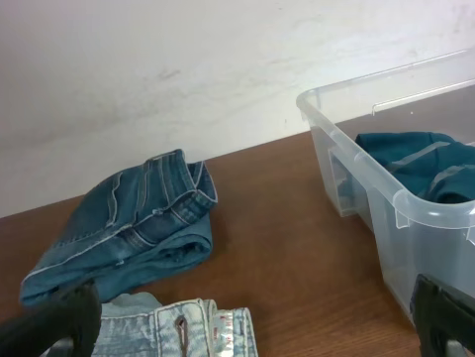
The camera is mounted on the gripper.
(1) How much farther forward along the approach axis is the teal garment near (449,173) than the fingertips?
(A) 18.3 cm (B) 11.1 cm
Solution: A
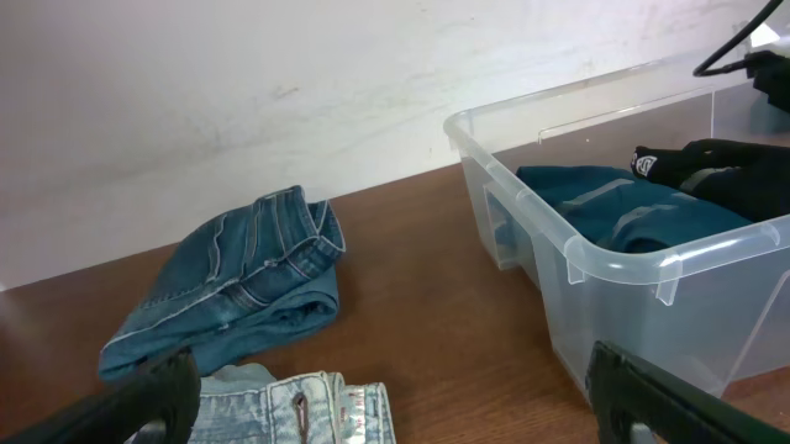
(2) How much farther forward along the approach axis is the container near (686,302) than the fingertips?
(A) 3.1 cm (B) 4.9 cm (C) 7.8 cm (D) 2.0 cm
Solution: C
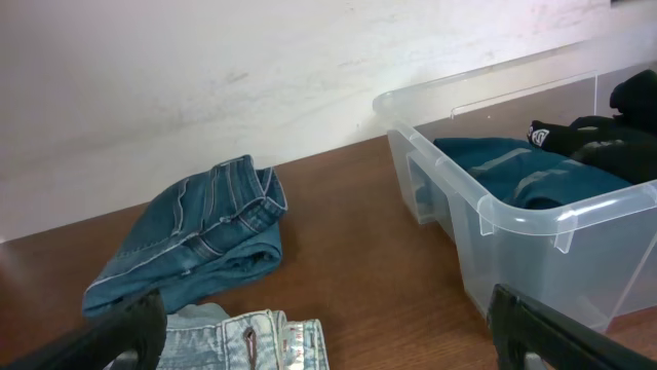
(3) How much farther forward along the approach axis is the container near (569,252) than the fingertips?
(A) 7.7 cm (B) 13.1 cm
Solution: A
